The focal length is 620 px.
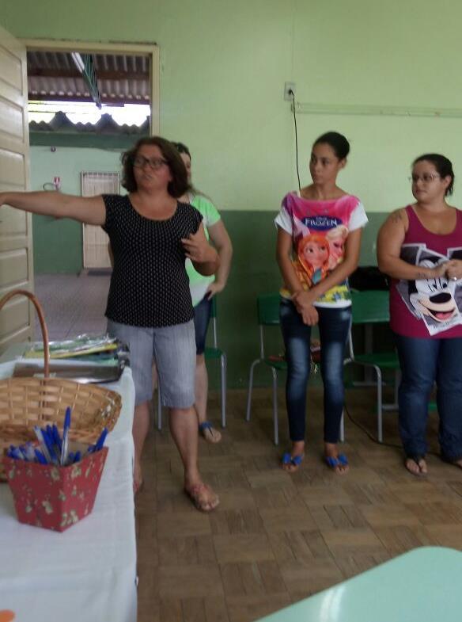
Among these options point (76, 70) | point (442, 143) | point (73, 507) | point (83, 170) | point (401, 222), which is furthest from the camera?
point (83, 170)

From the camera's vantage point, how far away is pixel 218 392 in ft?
13.5

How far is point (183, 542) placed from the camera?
2256 mm

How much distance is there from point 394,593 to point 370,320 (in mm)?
2862

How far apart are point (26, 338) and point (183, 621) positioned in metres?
2.51

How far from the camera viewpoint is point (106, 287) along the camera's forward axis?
1048cm

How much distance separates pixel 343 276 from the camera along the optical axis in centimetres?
273

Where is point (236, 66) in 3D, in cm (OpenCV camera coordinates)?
(3, -152, 389)

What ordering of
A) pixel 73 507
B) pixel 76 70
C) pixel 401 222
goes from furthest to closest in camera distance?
pixel 76 70
pixel 401 222
pixel 73 507

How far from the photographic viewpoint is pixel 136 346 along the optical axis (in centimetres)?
216

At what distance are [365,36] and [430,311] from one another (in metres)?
2.11

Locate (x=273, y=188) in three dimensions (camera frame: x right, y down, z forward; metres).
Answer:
(0.28, -0.80, 4.04)

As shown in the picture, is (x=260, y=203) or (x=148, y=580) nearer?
(x=148, y=580)

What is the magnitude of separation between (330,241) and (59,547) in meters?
2.06

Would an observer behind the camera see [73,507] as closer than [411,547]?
Yes

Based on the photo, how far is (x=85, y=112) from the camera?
10133 mm

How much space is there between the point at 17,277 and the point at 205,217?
4.67 feet

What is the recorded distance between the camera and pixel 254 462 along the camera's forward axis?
302cm

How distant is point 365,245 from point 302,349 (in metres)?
1.68

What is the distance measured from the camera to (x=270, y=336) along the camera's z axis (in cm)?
416

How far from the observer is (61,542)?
35.6 inches

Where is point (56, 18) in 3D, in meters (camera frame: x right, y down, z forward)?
(-1.04, -1.74, 3.71)

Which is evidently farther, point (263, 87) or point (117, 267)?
point (263, 87)
